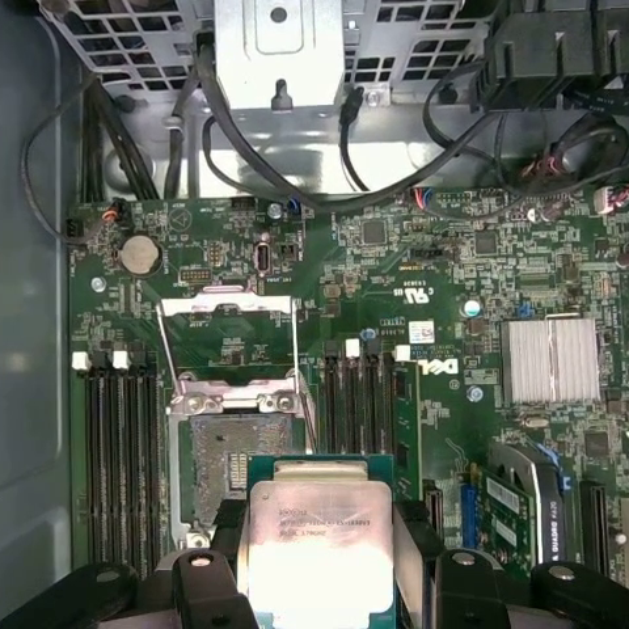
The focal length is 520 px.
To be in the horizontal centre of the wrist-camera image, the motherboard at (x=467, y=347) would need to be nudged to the left.
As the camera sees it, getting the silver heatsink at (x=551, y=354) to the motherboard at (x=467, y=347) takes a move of 3.9 centimetres to the left, 0.3 centimetres up and 1.0 centimetres forward.
